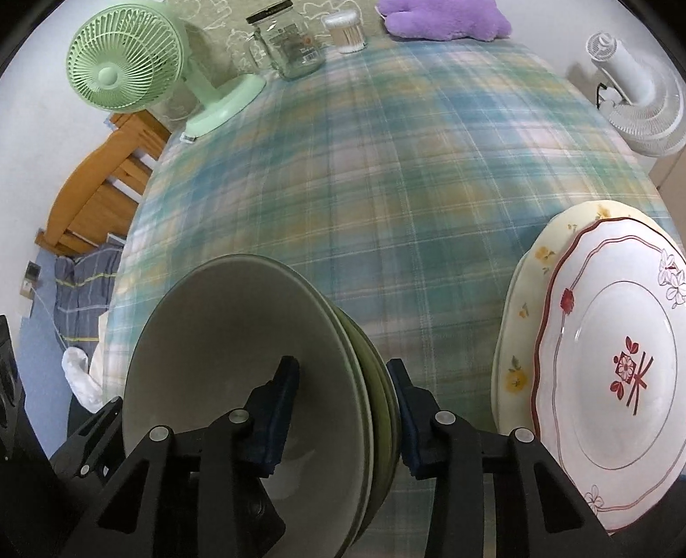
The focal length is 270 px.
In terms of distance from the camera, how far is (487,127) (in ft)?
0.658

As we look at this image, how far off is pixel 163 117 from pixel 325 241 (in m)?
0.603

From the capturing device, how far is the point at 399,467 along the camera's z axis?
12.9cm

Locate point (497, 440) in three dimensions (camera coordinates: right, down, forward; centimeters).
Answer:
(5.0, 5.0, 6.4)

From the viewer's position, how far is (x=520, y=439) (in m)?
0.059

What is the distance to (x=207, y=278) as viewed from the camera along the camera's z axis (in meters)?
0.100

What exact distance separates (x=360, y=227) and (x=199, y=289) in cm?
12.7

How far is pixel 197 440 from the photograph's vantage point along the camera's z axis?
0.208 feet

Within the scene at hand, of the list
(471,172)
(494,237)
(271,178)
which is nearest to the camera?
(494,237)

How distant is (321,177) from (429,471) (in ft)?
0.746

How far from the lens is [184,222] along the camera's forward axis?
0.909 feet

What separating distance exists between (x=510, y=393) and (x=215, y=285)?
134mm

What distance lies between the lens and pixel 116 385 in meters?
0.228

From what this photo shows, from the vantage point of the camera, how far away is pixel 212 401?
0.117 meters

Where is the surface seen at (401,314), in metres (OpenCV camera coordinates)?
(0.036, 0.022, 0.165)

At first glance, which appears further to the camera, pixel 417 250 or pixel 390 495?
pixel 417 250

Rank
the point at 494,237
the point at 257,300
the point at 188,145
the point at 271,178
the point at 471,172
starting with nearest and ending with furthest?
1. the point at 257,300
2. the point at 494,237
3. the point at 471,172
4. the point at 271,178
5. the point at 188,145

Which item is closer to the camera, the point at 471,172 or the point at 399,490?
the point at 399,490

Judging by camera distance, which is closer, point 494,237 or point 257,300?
point 257,300

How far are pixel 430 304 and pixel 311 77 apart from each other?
0.378 metres

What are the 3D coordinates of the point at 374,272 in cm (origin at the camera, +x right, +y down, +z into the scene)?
(2.1, -0.4, 18.1)

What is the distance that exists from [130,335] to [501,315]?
1.207 feet

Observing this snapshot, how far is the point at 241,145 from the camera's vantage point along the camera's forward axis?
30.0 cm
